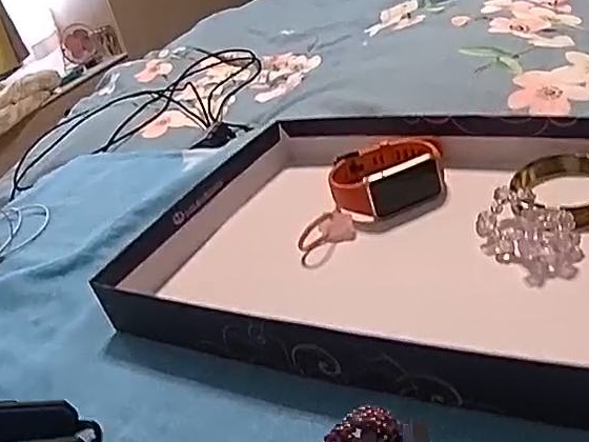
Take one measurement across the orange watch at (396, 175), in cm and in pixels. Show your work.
Physical size ~ 6.2 cm
Edges: (332, 197), (440, 161)
Size in pixels = sqrt((440 - 332)**2 + (197 - 161)**2) = 114 px
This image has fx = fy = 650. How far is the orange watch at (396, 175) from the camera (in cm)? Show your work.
Distance from the camera = focal length * physical size / size in pixels = 650 * 6.2 / 114 = 35.4 cm
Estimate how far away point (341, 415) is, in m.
0.246
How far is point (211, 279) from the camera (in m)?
0.347
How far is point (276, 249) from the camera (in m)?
0.356
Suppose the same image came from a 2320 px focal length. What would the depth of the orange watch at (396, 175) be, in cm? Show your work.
Distance from the camera = focal length * physical size / size in pixels = 2320 * 6.2 / 114 = 126.2 cm
